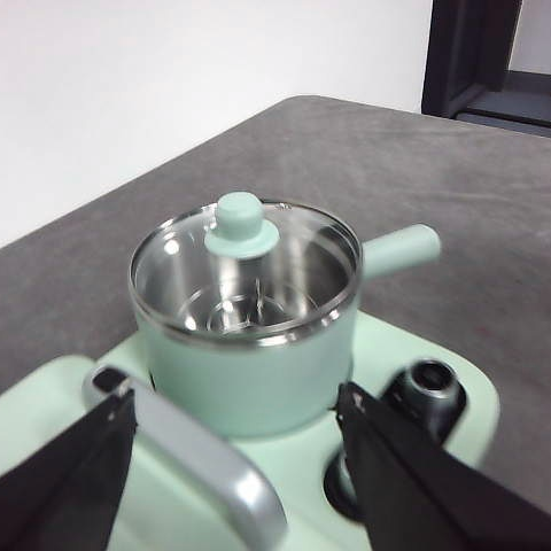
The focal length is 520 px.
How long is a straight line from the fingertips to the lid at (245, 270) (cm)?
23.0
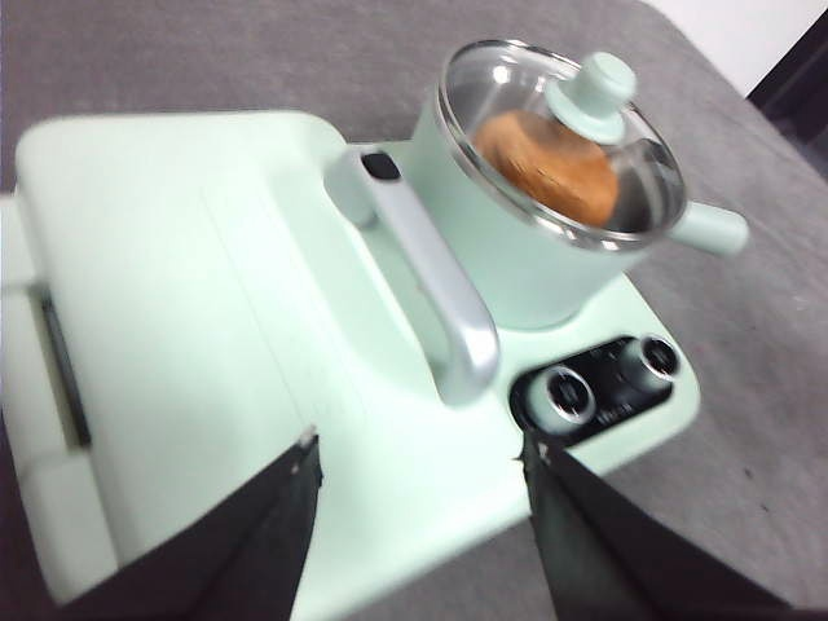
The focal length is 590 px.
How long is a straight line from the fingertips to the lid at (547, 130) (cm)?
25.2
